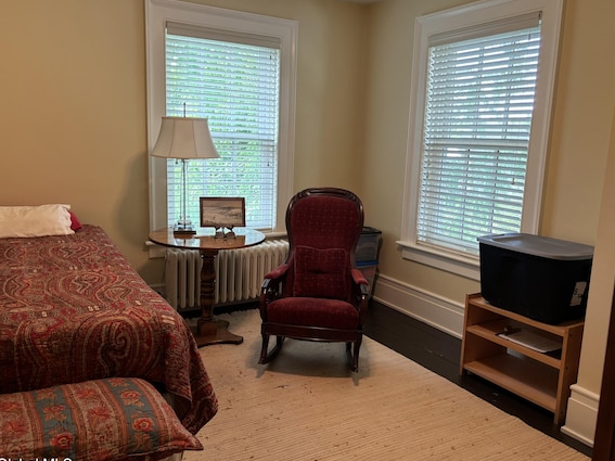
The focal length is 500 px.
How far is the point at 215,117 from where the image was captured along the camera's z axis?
12.6ft

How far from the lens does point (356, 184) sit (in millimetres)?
4682

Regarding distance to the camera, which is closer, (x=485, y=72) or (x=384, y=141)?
(x=485, y=72)

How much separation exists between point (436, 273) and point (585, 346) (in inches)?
60.0

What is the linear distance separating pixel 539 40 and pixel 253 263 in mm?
2506

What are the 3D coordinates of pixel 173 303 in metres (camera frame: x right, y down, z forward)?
(-1.00, 0.54, 3.68)

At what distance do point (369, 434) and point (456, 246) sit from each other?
179 cm

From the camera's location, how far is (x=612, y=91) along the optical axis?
276 cm

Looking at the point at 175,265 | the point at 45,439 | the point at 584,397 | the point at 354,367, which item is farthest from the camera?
the point at 175,265

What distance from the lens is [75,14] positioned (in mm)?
3261

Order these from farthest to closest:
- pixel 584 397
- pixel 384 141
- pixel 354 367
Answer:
pixel 384 141 → pixel 354 367 → pixel 584 397

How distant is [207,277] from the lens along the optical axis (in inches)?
133

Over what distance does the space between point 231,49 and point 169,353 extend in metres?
2.73

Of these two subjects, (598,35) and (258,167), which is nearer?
(598,35)

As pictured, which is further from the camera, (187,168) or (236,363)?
(187,168)

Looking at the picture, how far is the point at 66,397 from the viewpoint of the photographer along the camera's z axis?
152cm

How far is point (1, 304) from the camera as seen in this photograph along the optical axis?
1.81 metres

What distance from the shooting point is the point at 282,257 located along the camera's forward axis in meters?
4.13

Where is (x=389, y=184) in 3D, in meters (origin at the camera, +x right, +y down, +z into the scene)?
(0.71, -0.39, 4.35)

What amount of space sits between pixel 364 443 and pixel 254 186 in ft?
7.69

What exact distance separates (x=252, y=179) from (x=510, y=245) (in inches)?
83.5

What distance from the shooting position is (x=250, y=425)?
246 centimetres

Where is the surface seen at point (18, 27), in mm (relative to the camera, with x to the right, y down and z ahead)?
(-1822, -1281, 3112)
